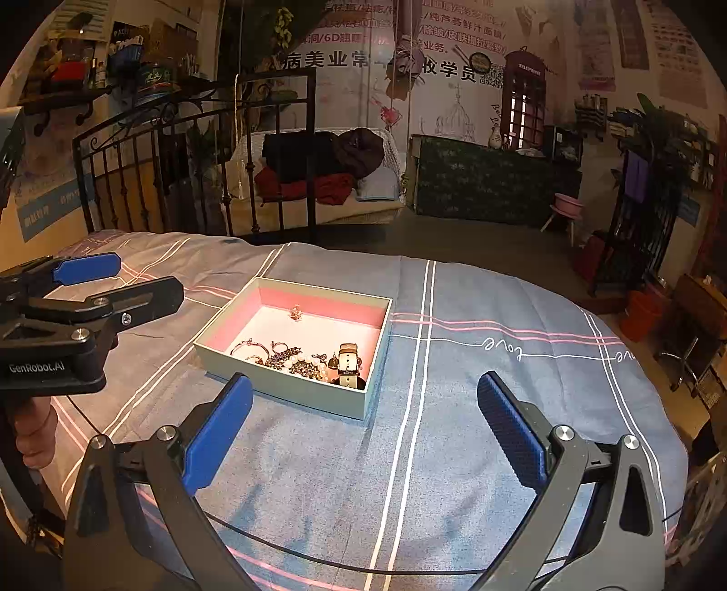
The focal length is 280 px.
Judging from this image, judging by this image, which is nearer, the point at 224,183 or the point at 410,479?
the point at 410,479

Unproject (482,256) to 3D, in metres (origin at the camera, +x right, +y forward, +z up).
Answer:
(0.832, 1.810, 0.259)

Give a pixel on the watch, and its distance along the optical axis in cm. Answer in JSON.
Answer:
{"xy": [349, 363], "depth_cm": 25.6}

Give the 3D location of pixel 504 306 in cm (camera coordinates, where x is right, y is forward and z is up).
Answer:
(23.1, 41.4, -2.1)

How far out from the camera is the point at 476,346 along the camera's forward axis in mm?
343

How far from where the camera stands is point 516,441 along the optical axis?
7.0cm

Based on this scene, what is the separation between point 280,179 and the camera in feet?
4.88

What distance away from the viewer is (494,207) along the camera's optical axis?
2.39m

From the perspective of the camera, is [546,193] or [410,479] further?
[546,193]

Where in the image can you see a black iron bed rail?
[200, 177]

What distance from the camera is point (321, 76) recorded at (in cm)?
203.6

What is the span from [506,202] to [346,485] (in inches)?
109.81

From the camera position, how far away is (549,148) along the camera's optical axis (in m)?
2.19

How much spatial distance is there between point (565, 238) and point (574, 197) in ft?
1.73

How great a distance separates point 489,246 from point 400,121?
1.49 meters

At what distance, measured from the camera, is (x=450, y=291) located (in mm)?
453

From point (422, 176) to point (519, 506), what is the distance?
8.085 feet

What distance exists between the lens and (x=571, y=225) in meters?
2.15
